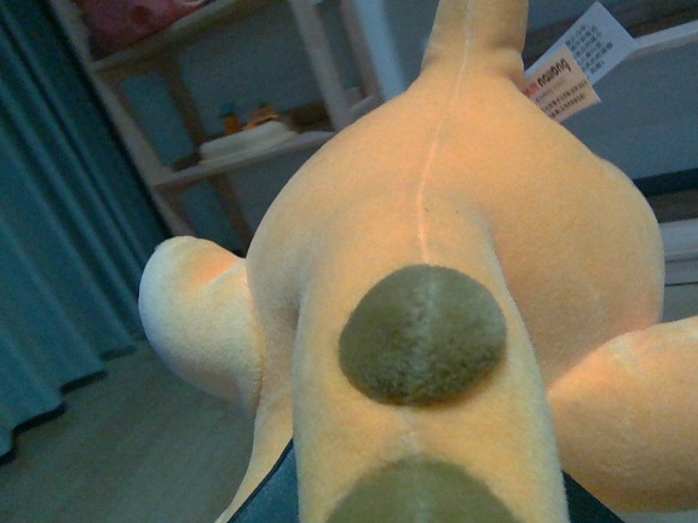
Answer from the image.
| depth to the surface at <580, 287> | 4 inches |
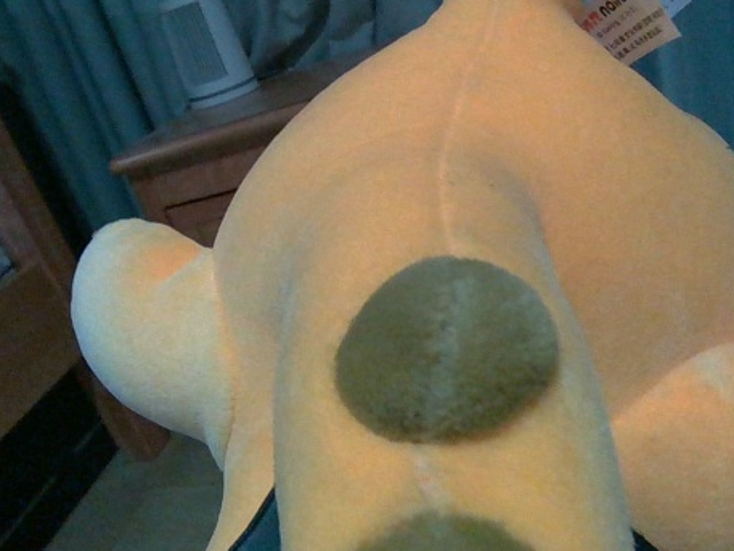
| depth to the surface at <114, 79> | 44 inches |
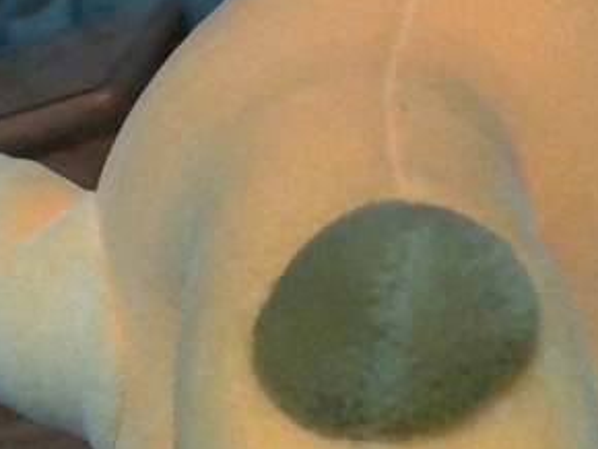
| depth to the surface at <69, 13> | 37 inches |
